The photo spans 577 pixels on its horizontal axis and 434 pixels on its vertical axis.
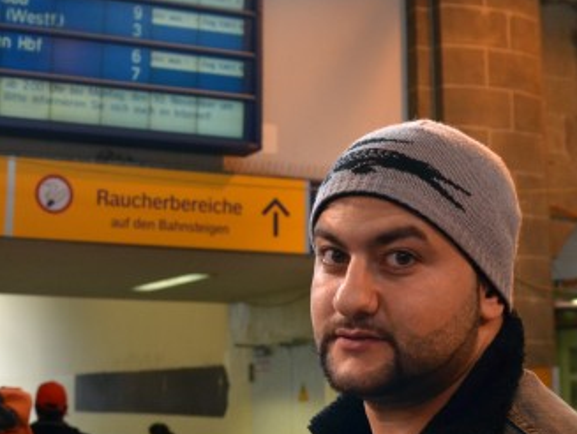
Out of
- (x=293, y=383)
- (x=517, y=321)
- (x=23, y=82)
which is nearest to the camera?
(x=517, y=321)

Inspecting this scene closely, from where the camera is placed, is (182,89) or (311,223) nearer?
(311,223)

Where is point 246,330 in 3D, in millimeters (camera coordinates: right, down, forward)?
(-404, 1080, 11944)

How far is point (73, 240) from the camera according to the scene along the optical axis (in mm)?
7738

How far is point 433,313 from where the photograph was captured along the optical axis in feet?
6.19

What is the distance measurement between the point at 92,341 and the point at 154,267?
8.01m

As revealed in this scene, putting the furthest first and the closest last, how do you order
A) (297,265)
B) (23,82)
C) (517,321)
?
(297,265)
(23,82)
(517,321)

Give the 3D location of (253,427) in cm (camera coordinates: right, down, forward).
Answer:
(-34, 203, 1219)

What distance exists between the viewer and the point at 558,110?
11.5 m

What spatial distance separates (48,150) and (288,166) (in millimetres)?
1661

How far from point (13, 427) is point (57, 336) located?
1519 cm

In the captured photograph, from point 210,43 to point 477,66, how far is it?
6.99 feet

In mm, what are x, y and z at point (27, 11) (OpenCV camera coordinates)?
(-1632, -1283, 7615)

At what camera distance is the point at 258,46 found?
26.9 ft

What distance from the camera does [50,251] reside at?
326 inches

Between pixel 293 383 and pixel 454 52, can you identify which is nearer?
pixel 454 52

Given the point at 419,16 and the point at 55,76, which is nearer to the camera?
the point at 55,76

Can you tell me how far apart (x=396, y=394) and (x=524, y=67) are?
7710 millimetres

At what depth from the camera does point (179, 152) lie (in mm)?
8018

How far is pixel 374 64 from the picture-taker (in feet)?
29.5

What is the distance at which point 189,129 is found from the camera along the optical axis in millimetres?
7947

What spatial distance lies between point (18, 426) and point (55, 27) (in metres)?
4.22

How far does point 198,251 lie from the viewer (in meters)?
8.18
